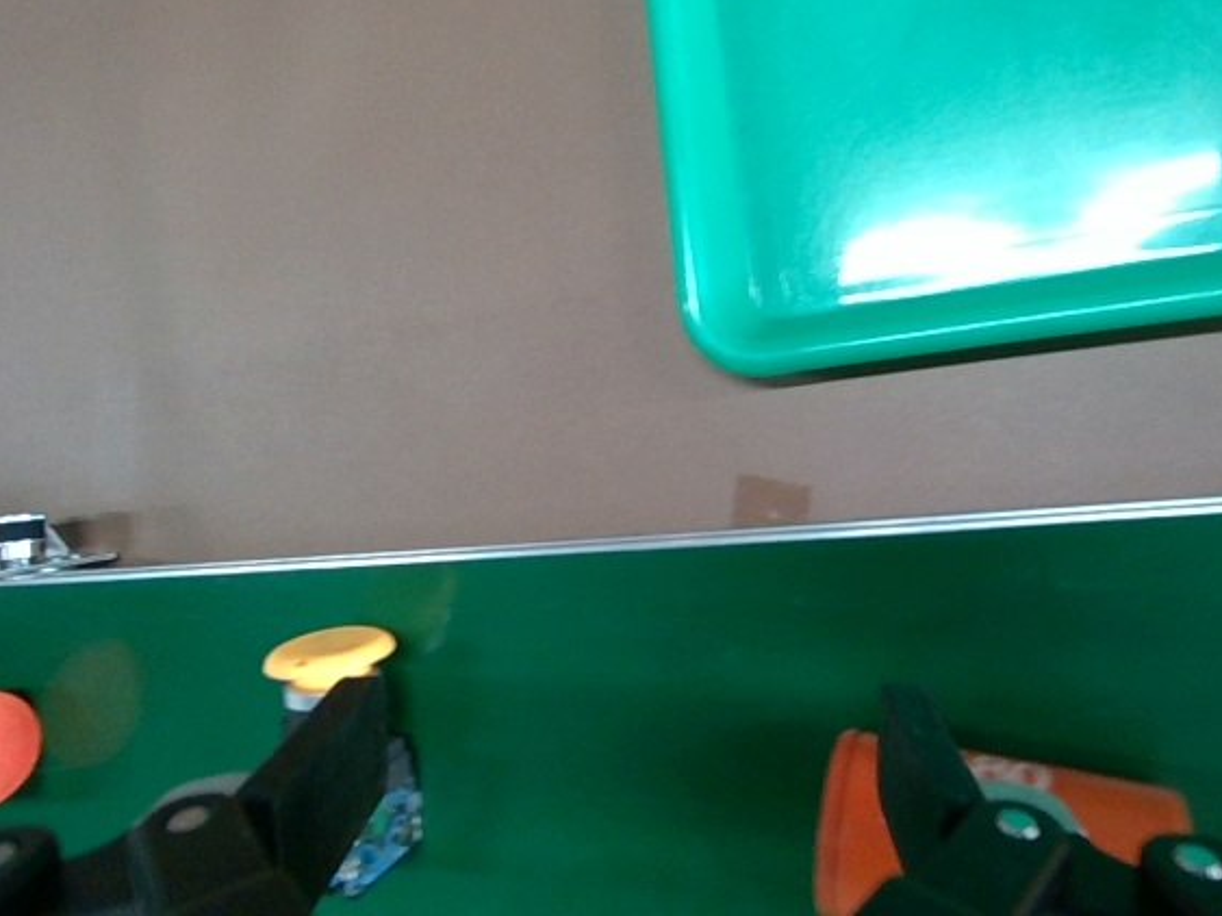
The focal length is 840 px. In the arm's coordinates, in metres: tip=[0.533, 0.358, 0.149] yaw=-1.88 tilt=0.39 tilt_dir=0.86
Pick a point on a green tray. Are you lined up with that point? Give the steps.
Green tray: pixel (977, 111)
Spot straight below the gripper: (758, 613)
Offset right in the picture ≈ 0.062 m
Offset up in the picture ≈ 0.161 m
Picture right, in the arm's axes = (cos(yaw), sin(yaw)) = (cos(-1.88), sin(-1.88)) = (-0.304, -0.953)
Picture up, in the arm's axes = (-sin(yaw), cos(yaw)) = (0.953, -0.304)
Move = offset right × picture right + offset up × picture up = 0.062 × (-0.304, -0.953) + 0.161 × (0.953, -0.304) = (0.135, -0.108) m
New position = tip + move = (0.533, 0.358) + (0.135, -0.108) = (0.668, 0.250) m
Length of the move = √(0.135² + (-0.108)²) = 0.173 m
Lined up (within 0.02 m)? 0.173 ≥ 0.02, so no
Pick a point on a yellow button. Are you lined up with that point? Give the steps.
Yellow button: pixel (315, 660)
Spot straight below the gripper: (758, 613)
Offset right in the picture ≈ -0.141 m
Offset up in the picture ≈ -0.020 m
Picture right, in the arm's axes = (cos(yaw), sin(yaw)) = (cos(-1.88), sin(-1.88)) = (-0.304, -0.953)
Picture up, in the arm's axes = (-sin(yaw), cos(yaw)) = (0.953, -0.304)
Move = offset right × picture right + offset up × picture up = -0.141 × (-0.304, -0.953) + (-0.020) × (0.953, -0.304) = (0.024, 0.140) m
New position = tip + move = (0.533, 0.358) + (0.024, 0.140) = (0.557, 0.498) m
Length of the move = √(0.024² + 0.140²) = 0.142 m
Lined up (within 0.02 m)? 0.142 ≥ 0.02, so no
